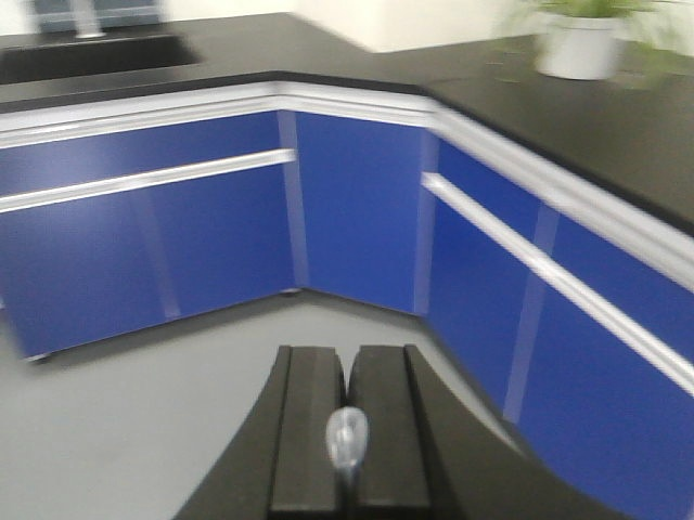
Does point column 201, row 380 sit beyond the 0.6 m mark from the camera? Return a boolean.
True
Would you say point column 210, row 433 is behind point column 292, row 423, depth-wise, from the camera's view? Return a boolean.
True
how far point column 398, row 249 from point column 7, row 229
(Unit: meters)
About 0.93 m.
